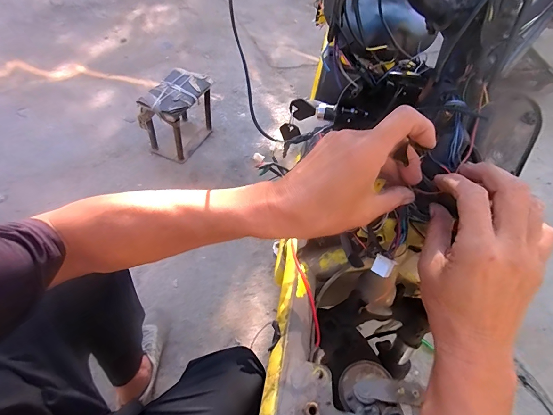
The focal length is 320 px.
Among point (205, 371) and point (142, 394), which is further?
point (142, 394)

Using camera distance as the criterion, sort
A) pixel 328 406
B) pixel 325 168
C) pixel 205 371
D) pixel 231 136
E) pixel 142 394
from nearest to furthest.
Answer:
1. pixel 325 168
2. pixel 328 406
3. pixel 205 371
4. pixel 142 394
5. pixel 231 136

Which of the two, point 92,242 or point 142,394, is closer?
point 92,242

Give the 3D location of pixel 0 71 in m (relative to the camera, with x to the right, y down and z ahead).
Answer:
(-1.274, -0.626, 1.462)

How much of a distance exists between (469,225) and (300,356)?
224 millimetres

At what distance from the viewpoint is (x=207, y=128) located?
140.7 centimetres

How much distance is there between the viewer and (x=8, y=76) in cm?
144.7

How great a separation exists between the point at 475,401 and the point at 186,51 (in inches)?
78.58

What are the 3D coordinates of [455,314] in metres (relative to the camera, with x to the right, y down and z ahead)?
(0.140, 0.084, 0.248)

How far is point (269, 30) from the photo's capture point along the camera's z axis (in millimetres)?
1966

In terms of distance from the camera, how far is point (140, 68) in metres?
1.69

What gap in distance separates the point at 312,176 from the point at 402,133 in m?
0.08

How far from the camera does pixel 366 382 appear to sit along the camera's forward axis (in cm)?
35.1

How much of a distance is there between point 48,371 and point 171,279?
0.51 m

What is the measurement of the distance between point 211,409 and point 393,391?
14.87 inches

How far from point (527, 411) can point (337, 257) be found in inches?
32.75

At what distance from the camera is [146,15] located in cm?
192.6

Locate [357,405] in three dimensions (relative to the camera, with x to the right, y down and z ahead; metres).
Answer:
(0.088, 0.216, 0.345)

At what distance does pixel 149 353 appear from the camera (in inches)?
31.28

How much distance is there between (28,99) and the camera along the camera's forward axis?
55.11 inches

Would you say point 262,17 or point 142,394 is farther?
point 262,17

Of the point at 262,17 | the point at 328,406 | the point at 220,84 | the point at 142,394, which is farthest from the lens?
the point at 262,17

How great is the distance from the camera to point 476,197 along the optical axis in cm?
24.7
